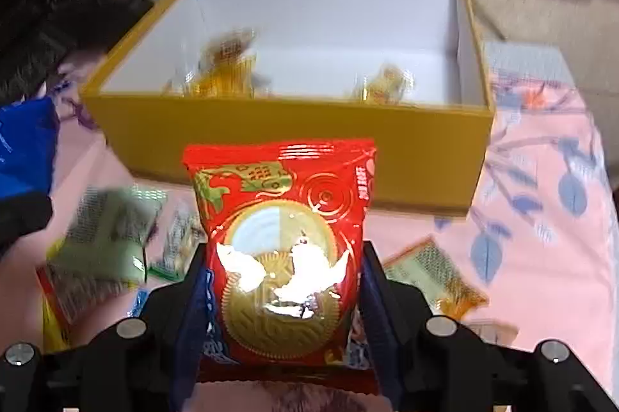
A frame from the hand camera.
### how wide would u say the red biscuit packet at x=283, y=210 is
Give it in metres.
around 0.046 m

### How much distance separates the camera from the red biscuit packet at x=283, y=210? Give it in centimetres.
around 11.7 cm

